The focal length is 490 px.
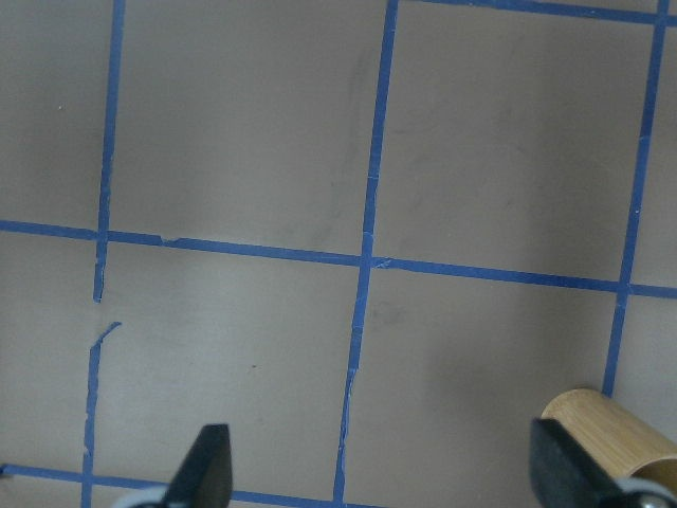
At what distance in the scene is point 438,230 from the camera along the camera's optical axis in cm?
44.9

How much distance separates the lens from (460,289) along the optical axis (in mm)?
453

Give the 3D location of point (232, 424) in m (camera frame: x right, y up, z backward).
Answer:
(-0.104, -0.163, -0.469)

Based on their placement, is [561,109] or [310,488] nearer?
[561,109]

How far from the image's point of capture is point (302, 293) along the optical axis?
457 millimetres

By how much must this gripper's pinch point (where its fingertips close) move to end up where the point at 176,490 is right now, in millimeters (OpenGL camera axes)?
(-49, 5, 50)

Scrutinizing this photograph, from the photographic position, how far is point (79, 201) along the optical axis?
1.491 ft

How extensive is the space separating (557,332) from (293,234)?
0.260 metres

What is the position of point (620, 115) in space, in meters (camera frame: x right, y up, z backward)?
(0.248, 0.123, -0.436)

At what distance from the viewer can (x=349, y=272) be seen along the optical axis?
454mm

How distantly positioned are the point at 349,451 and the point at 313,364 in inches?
3.58

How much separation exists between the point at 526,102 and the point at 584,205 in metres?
0.107

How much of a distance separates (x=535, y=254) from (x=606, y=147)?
0.113 m

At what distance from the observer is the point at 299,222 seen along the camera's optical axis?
451 mm

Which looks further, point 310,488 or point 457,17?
point 310,488

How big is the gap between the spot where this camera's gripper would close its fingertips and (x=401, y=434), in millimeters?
329

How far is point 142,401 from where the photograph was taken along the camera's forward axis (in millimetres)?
469

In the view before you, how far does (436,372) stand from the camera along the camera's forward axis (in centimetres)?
46.0

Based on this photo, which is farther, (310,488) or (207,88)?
(310,488)

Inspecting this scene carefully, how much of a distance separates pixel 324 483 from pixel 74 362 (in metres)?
0.265

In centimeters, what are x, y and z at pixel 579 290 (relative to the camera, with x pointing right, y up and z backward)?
(21.8, -3.3, -45.0)

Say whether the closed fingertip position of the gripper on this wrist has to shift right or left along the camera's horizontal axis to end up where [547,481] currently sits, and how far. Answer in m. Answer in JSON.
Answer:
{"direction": "right", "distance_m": 0.044}

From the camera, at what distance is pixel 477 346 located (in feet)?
1.500

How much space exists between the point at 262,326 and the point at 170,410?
0.121 meters

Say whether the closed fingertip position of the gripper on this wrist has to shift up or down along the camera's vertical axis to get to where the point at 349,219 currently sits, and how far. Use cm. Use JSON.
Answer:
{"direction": "up", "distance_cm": 8.9}
